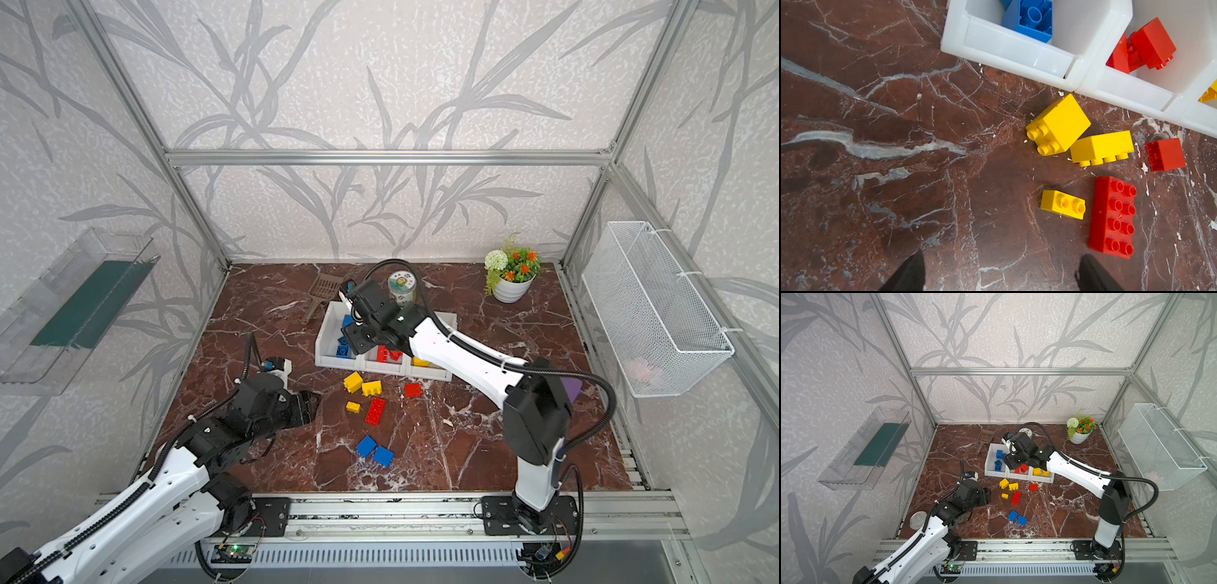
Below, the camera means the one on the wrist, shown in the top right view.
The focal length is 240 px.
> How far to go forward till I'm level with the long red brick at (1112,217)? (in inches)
Roughly 3.9 in ahead of the tips.
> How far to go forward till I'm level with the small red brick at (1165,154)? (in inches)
Roughly 6.4 in ahead of the tips.
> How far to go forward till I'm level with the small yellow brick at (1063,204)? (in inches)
Roughly 3.5 in ahead of the tips.
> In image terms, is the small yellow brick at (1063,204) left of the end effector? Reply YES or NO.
NO
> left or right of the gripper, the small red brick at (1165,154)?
Going by the photo, right.
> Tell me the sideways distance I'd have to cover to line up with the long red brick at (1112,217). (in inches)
4.1 in to the right.
